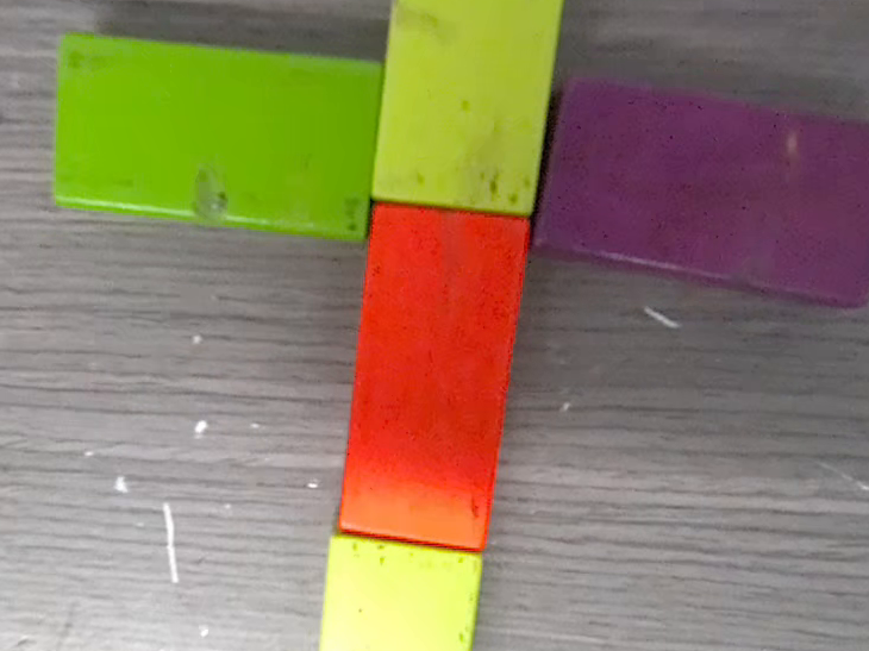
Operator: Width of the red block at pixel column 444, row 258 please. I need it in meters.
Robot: 0.028 meters
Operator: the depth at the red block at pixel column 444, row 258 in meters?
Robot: 0.144 meters
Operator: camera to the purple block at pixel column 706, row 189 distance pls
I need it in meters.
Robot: 0.139 meters
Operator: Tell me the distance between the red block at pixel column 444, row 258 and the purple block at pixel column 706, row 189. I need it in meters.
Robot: 0.046 meters
